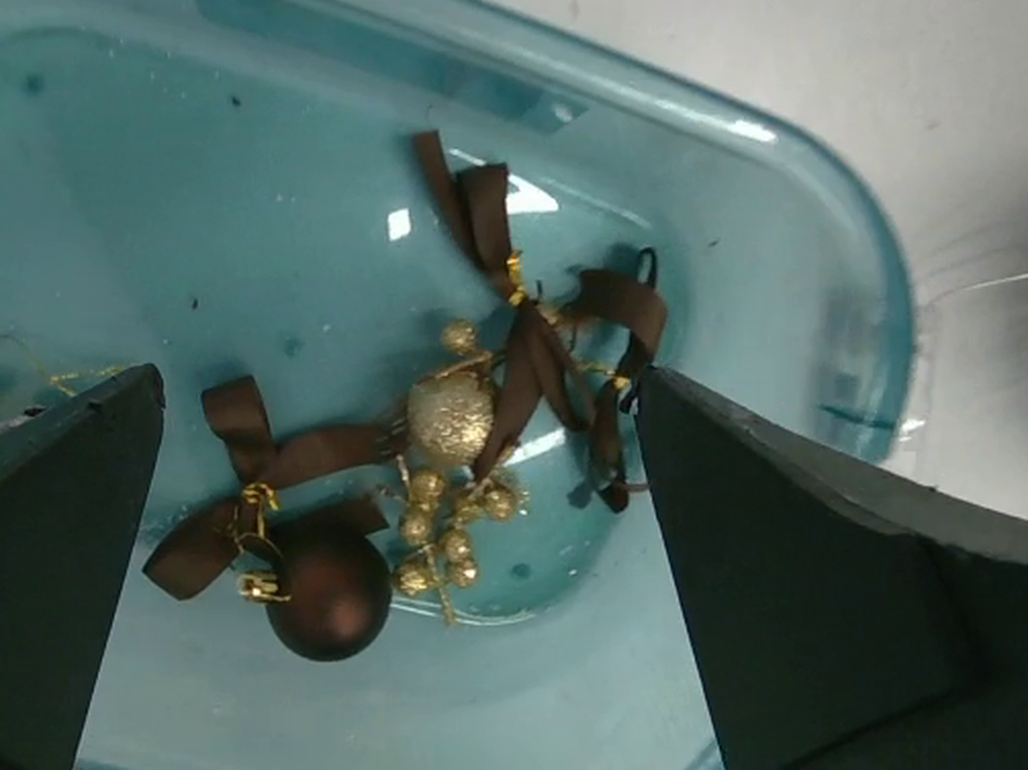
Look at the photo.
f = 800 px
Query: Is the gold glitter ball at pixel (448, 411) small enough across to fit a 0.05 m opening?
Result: yes
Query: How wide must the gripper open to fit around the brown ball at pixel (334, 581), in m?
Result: 0.042
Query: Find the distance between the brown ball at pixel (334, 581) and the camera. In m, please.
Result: 0.287
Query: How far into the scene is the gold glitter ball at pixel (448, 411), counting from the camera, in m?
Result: 0.283
